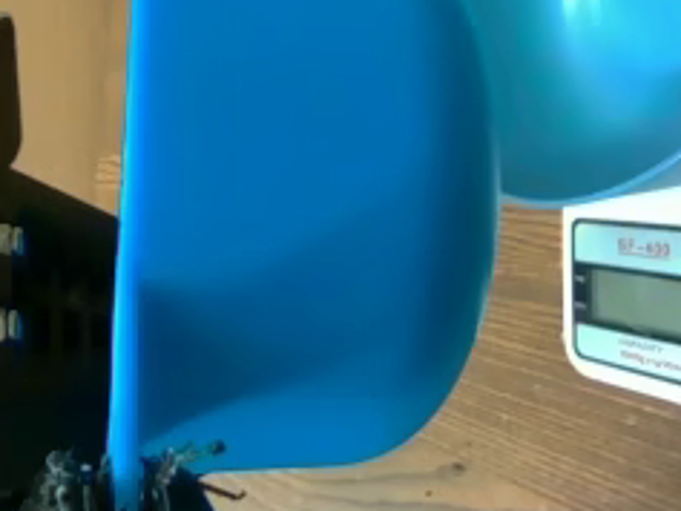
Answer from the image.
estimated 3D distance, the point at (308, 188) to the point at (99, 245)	2.7 in
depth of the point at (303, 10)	4.1 in
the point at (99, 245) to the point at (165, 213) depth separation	2.5 in
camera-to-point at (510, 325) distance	17.4 in
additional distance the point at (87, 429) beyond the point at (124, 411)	1.7 in
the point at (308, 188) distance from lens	4.0 in
